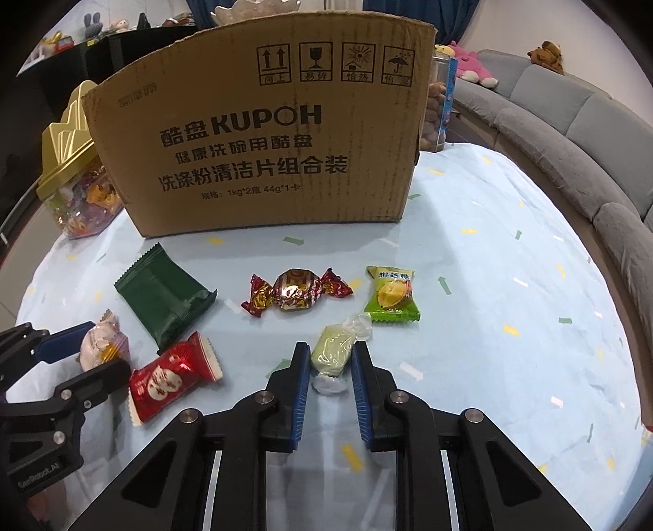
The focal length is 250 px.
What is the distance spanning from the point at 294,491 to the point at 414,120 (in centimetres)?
20.6

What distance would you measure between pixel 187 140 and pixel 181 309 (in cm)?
10.6

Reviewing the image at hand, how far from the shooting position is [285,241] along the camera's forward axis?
18.1 cm

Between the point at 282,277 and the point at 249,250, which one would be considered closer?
the point at 282,277

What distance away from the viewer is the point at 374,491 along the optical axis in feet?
0.281

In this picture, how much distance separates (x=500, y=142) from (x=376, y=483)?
134.6cm

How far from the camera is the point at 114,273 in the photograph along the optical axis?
16.5 cm

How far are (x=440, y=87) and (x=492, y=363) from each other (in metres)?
0.297

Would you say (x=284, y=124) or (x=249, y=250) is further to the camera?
(x=249, y=250)

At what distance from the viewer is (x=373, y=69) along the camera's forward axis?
0.096 meters

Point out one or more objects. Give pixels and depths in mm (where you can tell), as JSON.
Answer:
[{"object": "gold lid", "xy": [76, 168]}, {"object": "cardboard box", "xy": [261, 135], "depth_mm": 127}, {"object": "red packet", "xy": [171, 376], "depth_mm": 103}, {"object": "green durian candy", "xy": [391, 294], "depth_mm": 135}, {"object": "dark green packet", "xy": [165, 296], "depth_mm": 140}, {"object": "red-gold twist candy", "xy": [296, 290], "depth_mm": 139}]

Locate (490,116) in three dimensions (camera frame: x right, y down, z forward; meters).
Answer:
(0.786, -0.810, 0.850)

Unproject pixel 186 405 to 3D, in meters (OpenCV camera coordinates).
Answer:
(-0.078, 0.068, 0.109)

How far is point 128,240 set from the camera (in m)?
0.190

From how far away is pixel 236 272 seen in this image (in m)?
0.164

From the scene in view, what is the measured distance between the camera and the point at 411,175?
0.509ft

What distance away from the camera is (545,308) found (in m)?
0.141

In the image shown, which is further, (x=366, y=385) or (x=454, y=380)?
(x=454, y=380)
